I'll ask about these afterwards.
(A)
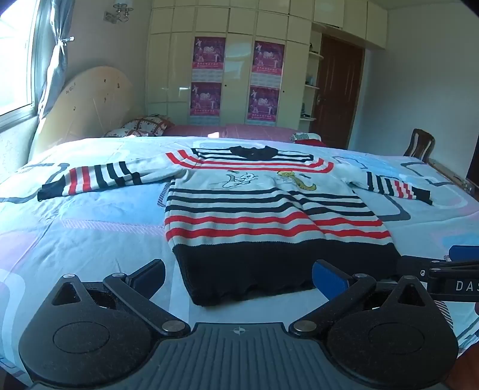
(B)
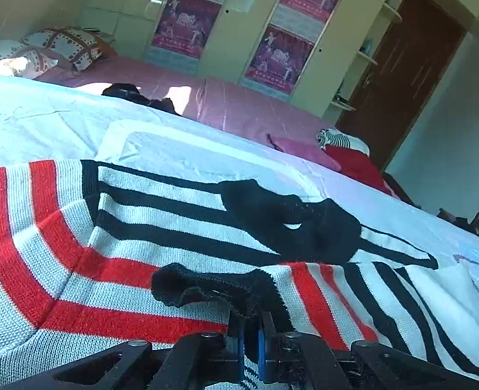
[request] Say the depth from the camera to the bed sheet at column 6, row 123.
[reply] 0.7 ft
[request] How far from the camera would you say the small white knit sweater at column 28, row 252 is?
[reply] 0.5 ft
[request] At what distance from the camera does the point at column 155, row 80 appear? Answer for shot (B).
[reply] 5.1 ft
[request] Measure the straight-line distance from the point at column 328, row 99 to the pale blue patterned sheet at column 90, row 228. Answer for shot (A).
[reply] 12.3 ft
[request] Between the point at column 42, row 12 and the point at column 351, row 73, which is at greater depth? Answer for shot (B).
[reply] The point at column 351, row 73
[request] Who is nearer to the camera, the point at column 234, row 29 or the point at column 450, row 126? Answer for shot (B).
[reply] The point at column 234, row 29
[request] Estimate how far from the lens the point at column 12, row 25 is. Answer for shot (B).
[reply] 3.7 ft
